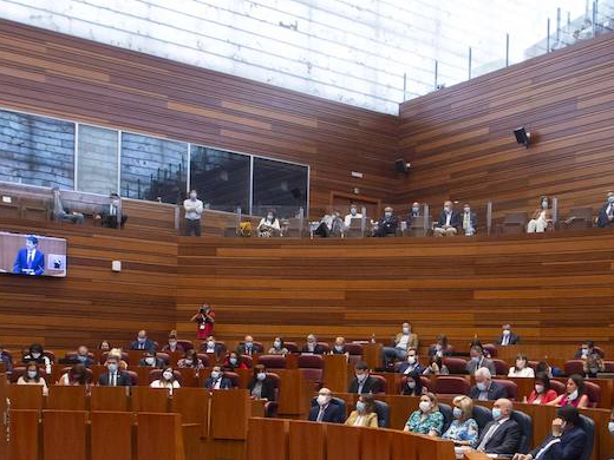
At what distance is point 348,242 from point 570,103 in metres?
4.68

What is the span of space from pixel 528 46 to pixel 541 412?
10962 millimetres

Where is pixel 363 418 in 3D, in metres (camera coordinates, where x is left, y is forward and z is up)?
(-0.55, 8.01, -1.84)

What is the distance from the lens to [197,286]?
15.7m

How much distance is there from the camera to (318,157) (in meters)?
18.3

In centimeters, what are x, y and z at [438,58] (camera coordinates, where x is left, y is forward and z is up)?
(-322, 2034, 405)

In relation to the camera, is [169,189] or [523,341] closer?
[523,341]

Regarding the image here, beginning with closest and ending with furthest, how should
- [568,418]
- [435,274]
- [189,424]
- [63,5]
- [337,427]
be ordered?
[568,418] → [337,427] → [189,424] → [435,274] → [63,5]

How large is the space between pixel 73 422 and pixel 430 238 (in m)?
6.82

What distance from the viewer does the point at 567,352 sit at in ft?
38.5

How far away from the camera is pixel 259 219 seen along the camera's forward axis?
16.0 metres

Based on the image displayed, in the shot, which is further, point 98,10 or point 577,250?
point 98,10

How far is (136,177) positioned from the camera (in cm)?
1649

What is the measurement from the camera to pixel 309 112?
60.2 ft

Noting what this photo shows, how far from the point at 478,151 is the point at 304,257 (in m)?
4.39

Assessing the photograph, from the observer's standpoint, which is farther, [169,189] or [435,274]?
[169,189]

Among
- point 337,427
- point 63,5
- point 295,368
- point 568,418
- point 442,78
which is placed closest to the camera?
point 568,418

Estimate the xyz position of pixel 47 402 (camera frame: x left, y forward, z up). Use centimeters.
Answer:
(282, 985, -198)

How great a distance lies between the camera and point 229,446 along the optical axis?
33.5ft

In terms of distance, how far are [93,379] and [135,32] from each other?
8.08m

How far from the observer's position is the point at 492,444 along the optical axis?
5.90m

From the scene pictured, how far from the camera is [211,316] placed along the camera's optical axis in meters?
15.3

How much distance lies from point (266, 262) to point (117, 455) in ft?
21.6
